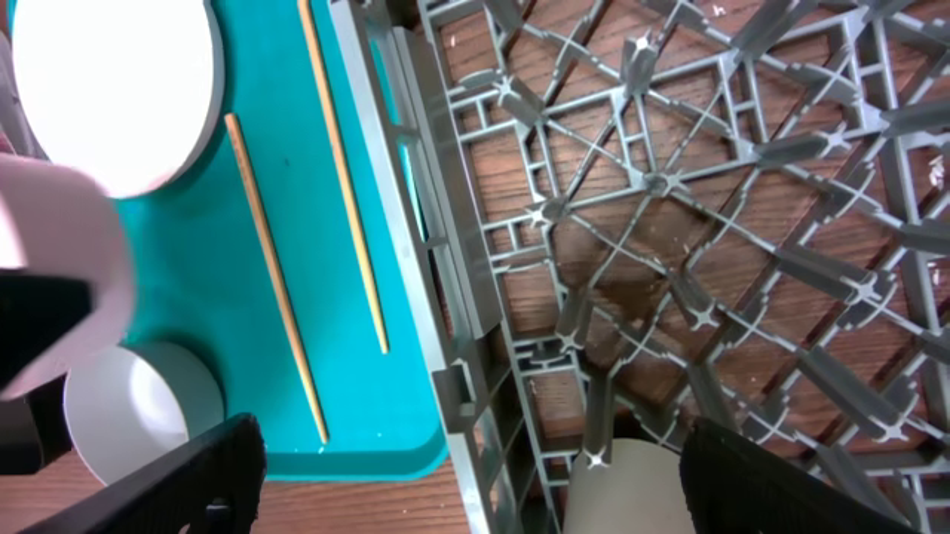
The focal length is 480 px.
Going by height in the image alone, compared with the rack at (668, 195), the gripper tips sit lower.
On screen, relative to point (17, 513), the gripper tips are higher.
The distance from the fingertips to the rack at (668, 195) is 0.21 metres.
